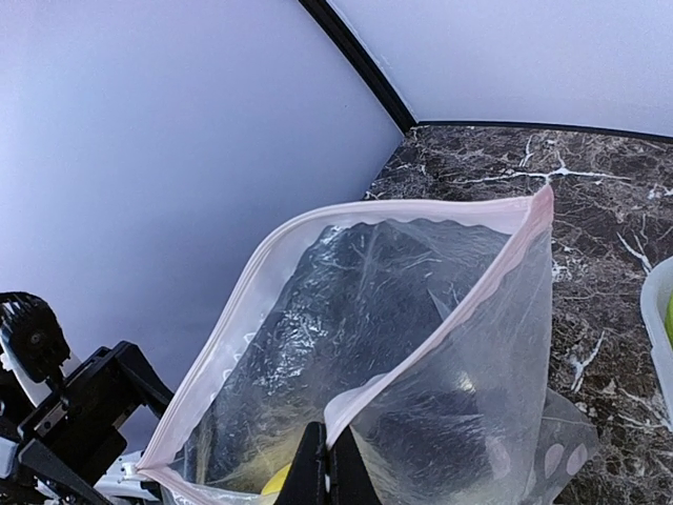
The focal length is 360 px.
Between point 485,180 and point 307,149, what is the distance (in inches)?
12.62

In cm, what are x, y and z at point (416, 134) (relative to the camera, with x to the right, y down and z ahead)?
(18.3, -24.0, 68.7)

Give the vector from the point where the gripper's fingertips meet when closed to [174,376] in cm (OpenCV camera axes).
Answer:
(-27.7, 17.1, 49.4)

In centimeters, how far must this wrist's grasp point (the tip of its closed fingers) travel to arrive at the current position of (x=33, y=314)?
18.0

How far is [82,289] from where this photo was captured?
0.474 meters

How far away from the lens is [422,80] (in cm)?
62.1

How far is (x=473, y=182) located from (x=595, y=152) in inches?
7.83

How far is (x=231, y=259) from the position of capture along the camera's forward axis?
60.5 cm

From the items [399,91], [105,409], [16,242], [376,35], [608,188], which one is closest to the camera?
[105,409]

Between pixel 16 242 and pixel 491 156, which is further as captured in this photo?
pixel 491 156

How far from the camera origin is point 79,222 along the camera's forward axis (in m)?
0.453

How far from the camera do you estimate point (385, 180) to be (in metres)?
0.668

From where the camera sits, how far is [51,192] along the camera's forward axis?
0.416m

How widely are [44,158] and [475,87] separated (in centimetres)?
70.3

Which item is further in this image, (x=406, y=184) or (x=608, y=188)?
(x=406, y=184)

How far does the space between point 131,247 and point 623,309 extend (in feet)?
2.156

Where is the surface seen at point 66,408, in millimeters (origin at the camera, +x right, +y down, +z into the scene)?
(-166, 99, 174)

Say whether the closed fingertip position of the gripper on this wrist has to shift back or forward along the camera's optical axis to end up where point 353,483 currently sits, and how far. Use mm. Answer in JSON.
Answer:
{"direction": "back", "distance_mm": 31}

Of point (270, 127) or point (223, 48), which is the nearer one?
point (223, 48)

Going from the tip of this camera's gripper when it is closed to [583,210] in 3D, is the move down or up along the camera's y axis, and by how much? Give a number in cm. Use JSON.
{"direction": "up", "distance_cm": 10.5}

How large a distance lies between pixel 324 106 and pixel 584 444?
0.656 metres

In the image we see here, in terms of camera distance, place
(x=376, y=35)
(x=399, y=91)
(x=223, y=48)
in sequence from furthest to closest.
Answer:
1. (x=399, y=91)
2. (x=376, y=35)
3. (x=223, y=48)

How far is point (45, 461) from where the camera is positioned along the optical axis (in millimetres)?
136

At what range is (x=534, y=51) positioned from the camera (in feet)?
1.320

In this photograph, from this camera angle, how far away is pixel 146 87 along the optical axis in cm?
46.5

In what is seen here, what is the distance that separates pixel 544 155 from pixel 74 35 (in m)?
0.726

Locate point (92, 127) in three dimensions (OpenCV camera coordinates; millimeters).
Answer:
(-347, -185, 433)
